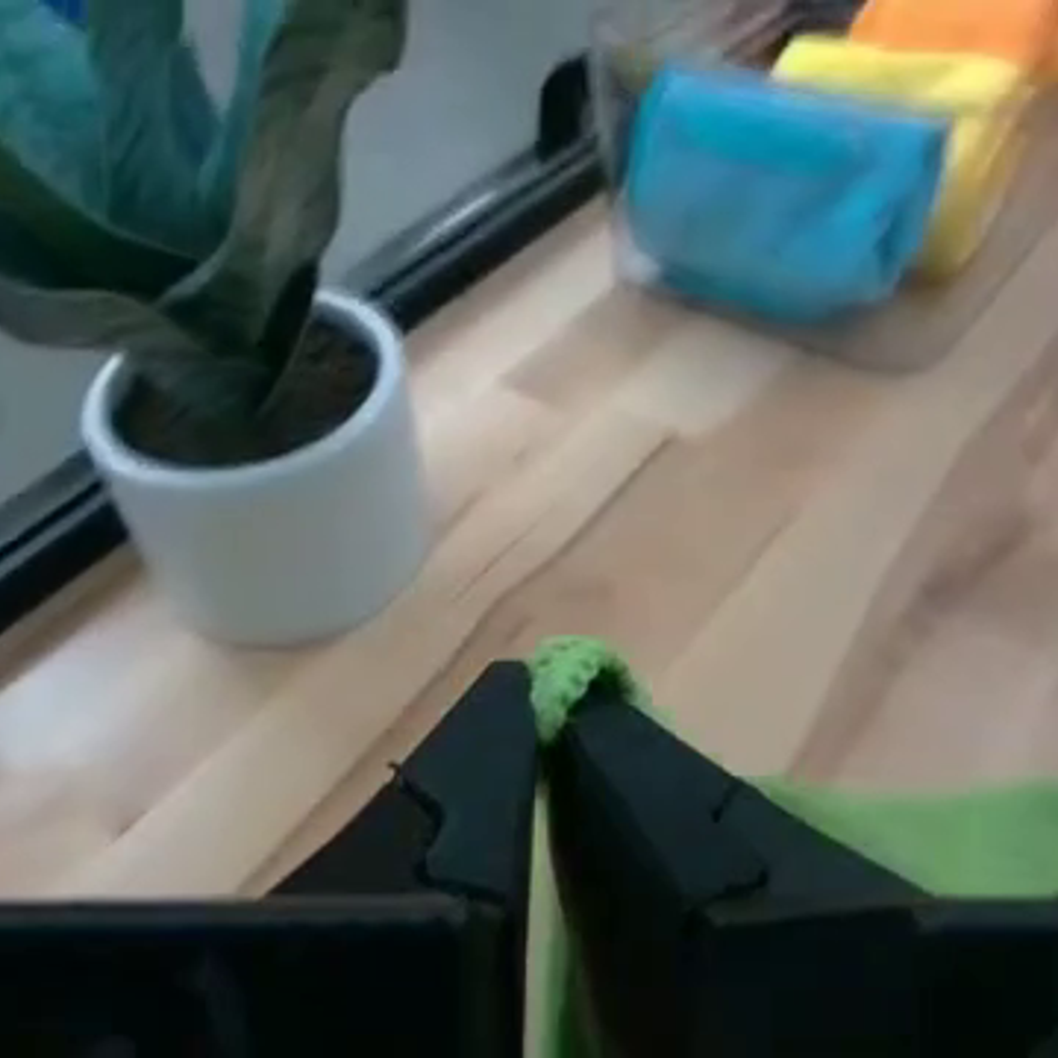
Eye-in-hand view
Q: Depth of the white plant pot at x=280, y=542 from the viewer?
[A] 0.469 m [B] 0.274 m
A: [B]
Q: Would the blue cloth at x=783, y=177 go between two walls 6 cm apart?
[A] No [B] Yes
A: [A]
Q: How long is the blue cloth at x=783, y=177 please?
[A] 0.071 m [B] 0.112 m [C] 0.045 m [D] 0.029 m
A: [B]
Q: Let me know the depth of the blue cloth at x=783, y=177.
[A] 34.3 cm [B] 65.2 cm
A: [A]
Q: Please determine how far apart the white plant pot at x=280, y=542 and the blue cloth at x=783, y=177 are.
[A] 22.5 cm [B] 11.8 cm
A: [A]
